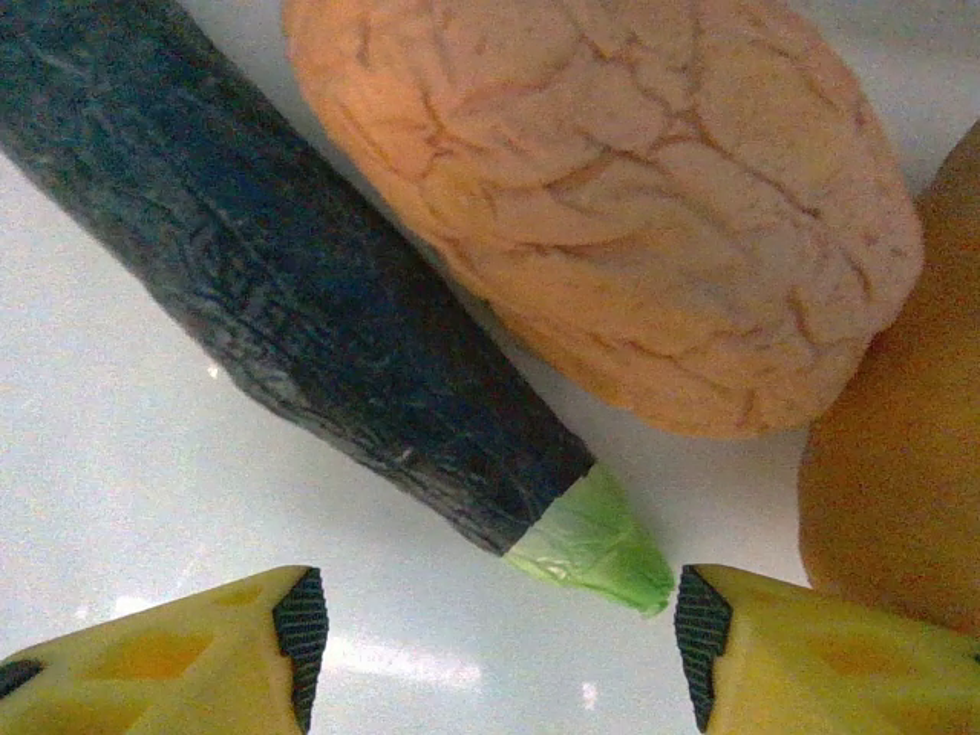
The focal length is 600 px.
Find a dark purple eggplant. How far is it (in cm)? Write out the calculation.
Pixel: (307, 291)
Edge pixels: (245, 390), (401, 235)
Apparent span = sqrt((401 - 245)**2 + (390 - 235)**2) = 220 px
Actual span ~ 3.1 cm
Depth = focal length * actual span / apparent span = 600 * 3.1 / 220 = 8.5 cm
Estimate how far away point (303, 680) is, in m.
0.085
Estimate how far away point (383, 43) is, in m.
0.064
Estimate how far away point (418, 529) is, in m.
0.116
